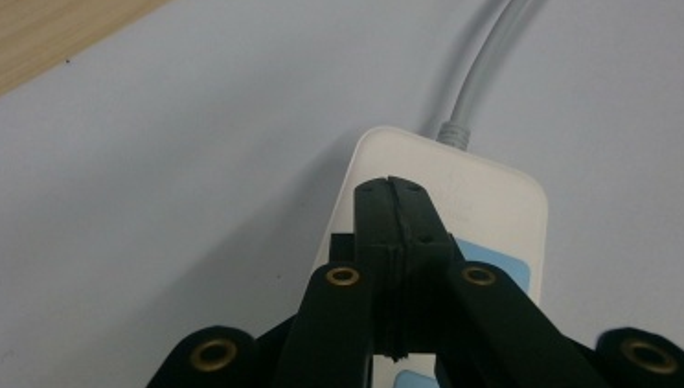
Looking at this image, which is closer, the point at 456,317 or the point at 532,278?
the point at 456,317

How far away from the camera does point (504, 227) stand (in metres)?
0.131

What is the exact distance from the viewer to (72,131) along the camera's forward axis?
0.512ft

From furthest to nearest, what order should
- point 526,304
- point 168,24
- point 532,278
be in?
point 168,24, point 532,278, point 526,304

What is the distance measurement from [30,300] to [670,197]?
0.855 feet

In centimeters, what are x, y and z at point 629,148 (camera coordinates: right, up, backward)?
(13.9, 2.2, -18.8)

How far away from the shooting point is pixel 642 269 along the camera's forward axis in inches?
6.49

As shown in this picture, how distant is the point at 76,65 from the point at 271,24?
85 millimetres

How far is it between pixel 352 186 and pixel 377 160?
13 mm

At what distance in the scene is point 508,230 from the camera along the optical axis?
0.130 m

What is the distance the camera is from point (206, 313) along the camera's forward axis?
0.452 ft

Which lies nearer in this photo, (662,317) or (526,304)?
(526,304)

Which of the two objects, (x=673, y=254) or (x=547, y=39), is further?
(x=547, y=39)

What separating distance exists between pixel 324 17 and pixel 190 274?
13.3cm

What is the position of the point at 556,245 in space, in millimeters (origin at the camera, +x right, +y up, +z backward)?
(89, -21, -164)

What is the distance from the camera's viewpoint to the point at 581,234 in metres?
0.167

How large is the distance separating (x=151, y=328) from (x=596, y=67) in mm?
237

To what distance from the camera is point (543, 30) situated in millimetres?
209

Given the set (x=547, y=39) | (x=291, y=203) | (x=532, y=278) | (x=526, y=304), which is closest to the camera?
(x=526, y=304)

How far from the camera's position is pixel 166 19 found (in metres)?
0.182

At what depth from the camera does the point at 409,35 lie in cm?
19.6

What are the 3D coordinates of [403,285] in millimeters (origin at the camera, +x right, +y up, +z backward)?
(12, -18, -79)

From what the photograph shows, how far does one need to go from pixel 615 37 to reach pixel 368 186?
204mm
